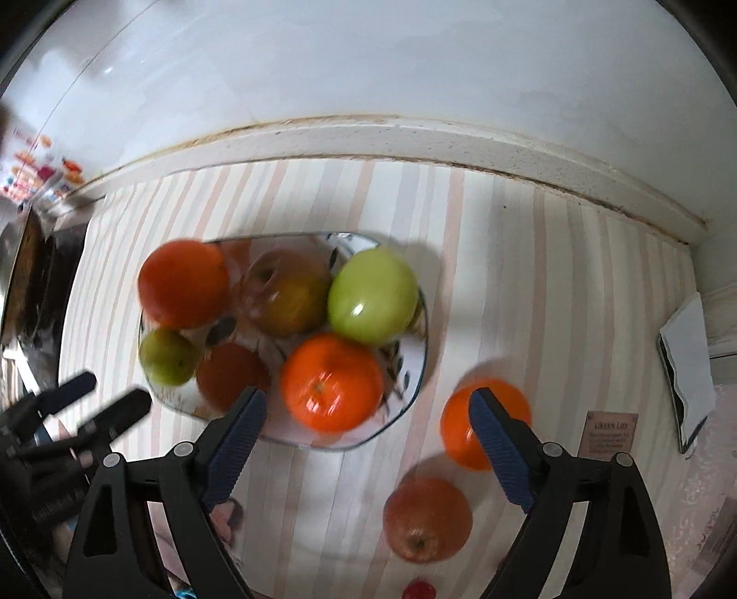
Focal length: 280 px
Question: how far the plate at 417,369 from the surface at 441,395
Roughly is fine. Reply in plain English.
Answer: Roughly 4 centimetres.

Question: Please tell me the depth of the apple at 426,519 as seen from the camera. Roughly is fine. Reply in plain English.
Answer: About 13 centimetres from the camera.

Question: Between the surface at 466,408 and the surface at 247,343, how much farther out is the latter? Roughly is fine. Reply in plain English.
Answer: Roughly 7 centimetres farther from the camera.

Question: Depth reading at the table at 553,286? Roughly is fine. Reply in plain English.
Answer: It's 20 centimetres away.

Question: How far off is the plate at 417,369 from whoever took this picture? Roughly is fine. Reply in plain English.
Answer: That's 18 centimetres.

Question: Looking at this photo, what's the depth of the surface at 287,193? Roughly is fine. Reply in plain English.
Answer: About 26 centimetres from the camera.

